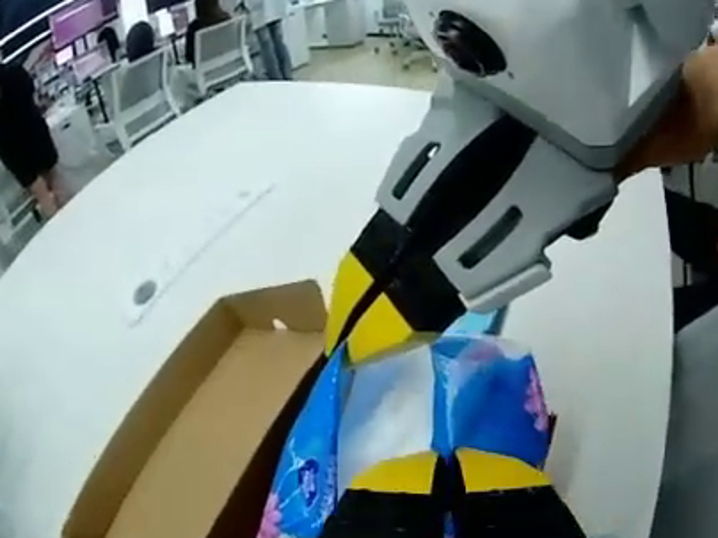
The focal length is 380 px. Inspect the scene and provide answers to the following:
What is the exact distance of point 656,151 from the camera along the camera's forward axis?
0.10 metres

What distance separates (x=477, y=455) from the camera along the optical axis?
0.10 meters

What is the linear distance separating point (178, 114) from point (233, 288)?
2.44m

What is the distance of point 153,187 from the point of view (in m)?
0.66

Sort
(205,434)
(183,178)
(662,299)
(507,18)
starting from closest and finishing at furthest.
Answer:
1. (507,18)
2. (205,434)
3. (662,299)
4. (183,178)

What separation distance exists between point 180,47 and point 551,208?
3.78m

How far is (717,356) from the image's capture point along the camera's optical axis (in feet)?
0.71

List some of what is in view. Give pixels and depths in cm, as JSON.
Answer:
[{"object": "blue-and-white soft pack", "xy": [434, 414], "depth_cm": 12.7}]

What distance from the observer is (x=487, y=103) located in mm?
119

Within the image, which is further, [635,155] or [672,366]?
[672,366]

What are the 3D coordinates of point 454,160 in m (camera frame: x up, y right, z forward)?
(0.040, 0.033, 0.130)

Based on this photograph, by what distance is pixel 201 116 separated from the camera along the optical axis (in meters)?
0.91

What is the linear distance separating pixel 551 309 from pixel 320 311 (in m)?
0.23

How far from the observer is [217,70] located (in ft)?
8.59

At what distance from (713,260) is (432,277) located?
36.97 inches

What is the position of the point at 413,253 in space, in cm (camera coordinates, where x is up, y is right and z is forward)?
(0.6, 2.0, 14.2)

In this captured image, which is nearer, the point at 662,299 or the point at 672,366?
the point at 672,366

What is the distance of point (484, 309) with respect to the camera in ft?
0.40
